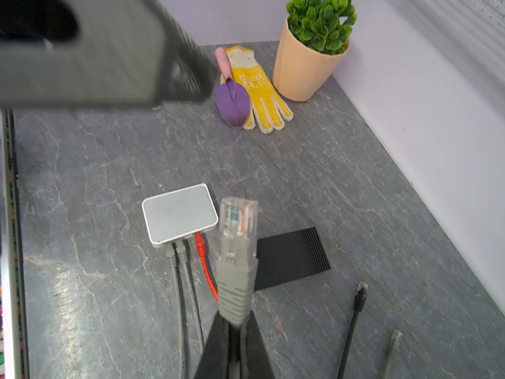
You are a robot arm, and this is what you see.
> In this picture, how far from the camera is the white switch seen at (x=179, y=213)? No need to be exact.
34 cm
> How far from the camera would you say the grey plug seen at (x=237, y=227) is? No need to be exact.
8 cm
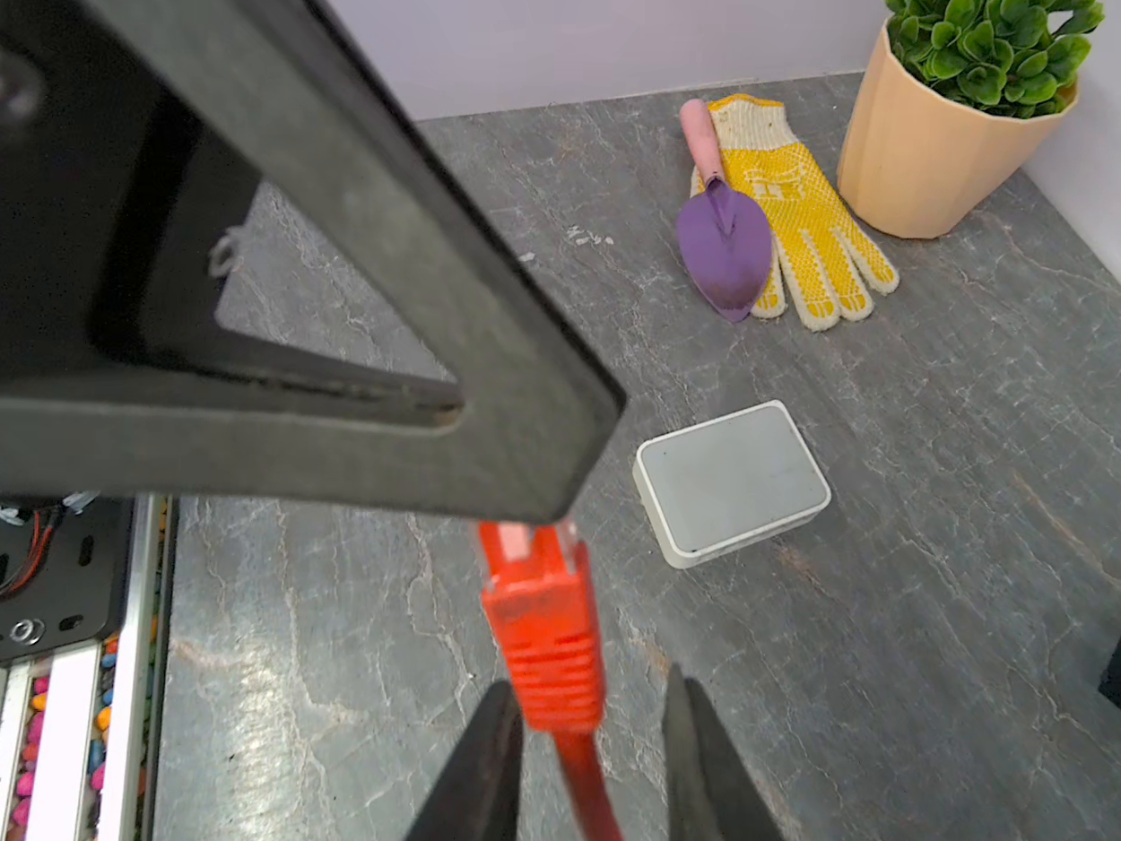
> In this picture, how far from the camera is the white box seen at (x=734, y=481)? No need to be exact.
36 cm
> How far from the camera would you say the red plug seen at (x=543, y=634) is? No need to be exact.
8 cm
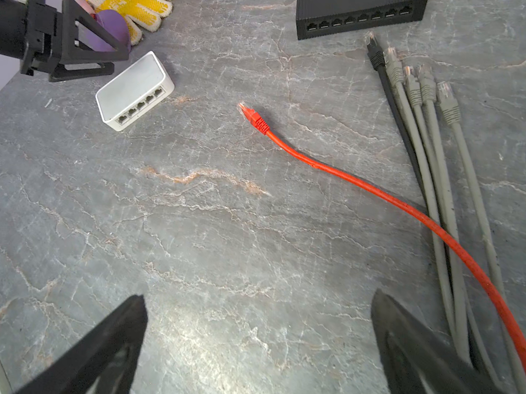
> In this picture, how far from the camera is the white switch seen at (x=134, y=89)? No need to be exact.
34 cm
